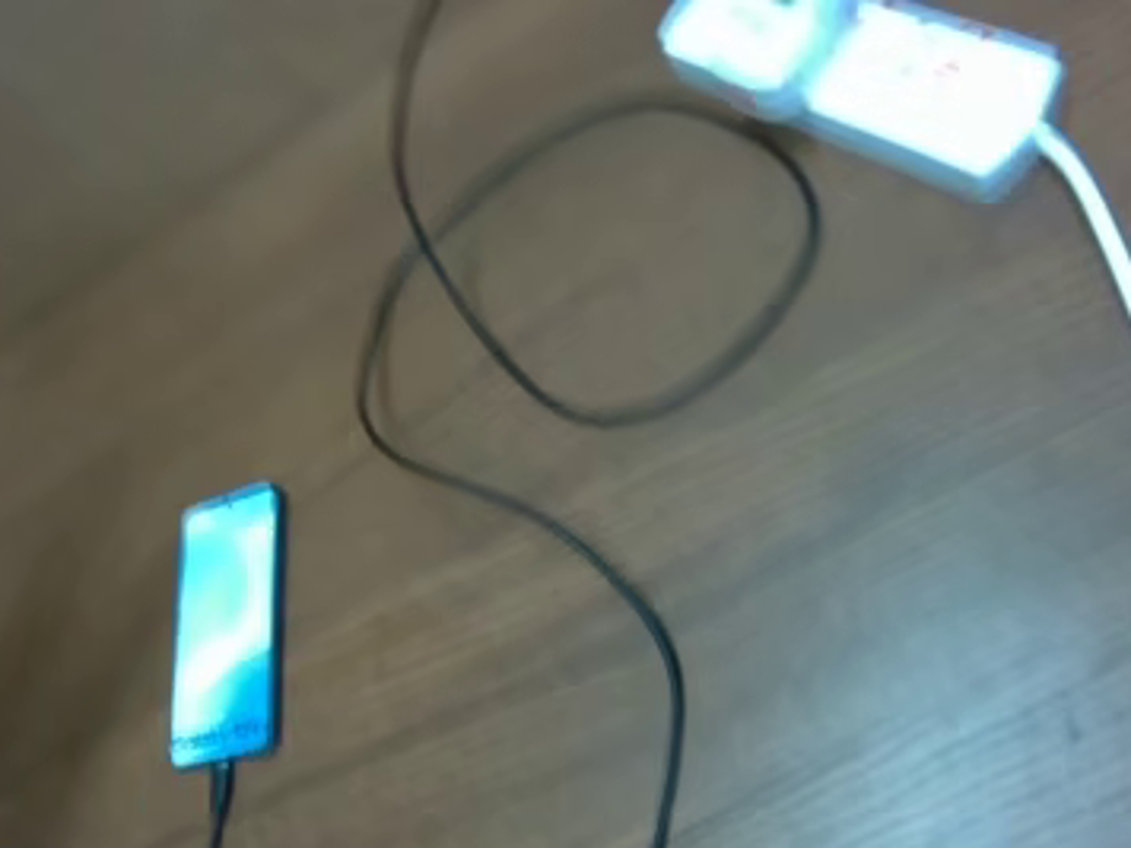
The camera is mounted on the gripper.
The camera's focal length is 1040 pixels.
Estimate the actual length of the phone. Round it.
Approximately 6 inches
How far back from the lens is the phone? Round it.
Approximately 23 inches
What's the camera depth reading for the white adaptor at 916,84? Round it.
Approximately 18 inches
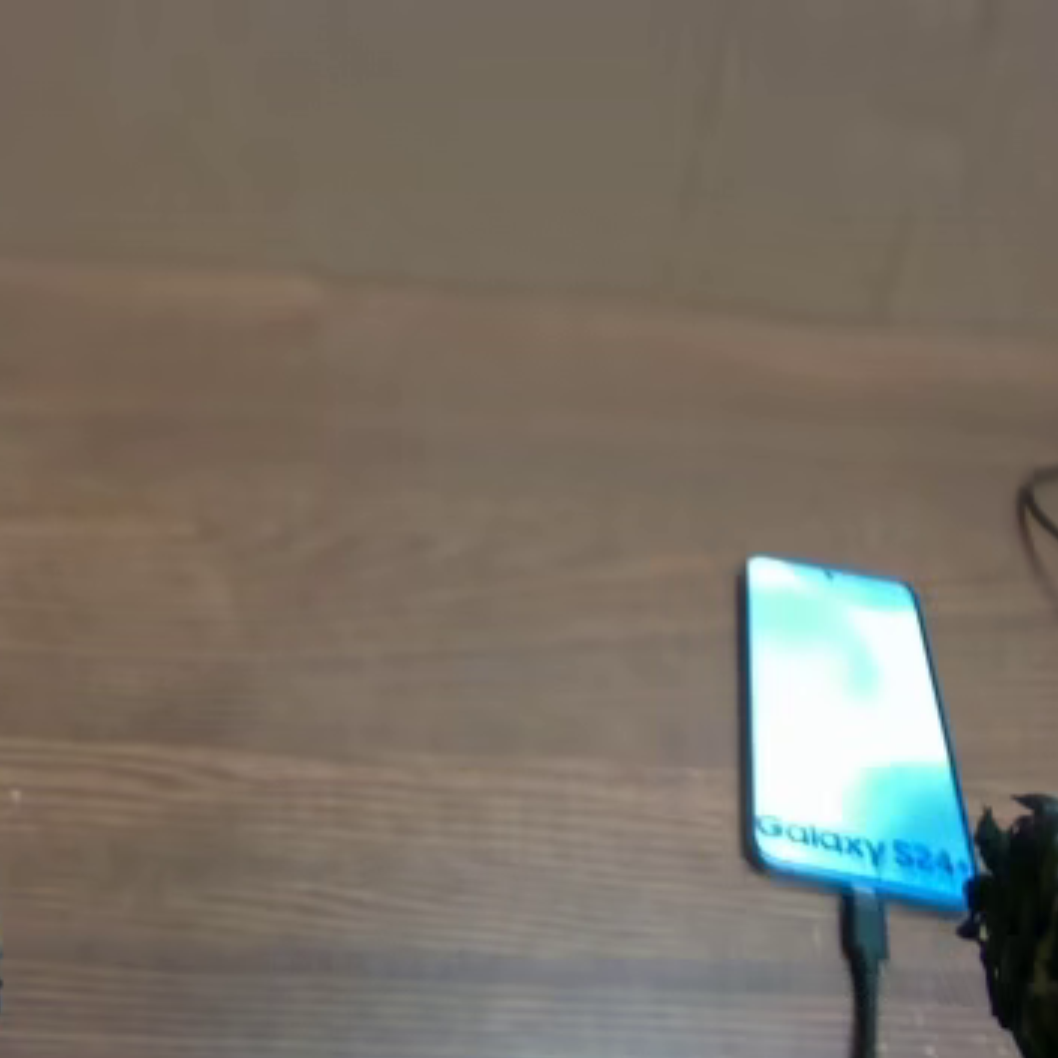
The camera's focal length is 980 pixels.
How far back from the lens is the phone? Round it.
Approximately 13 inches
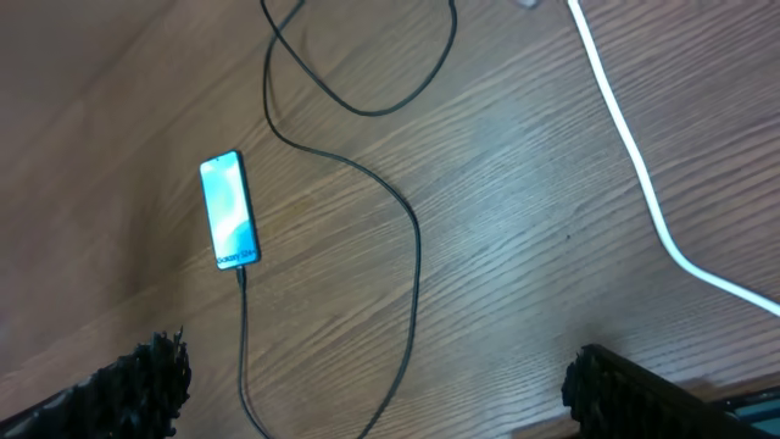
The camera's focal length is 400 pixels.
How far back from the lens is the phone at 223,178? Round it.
Approximately 22 inches
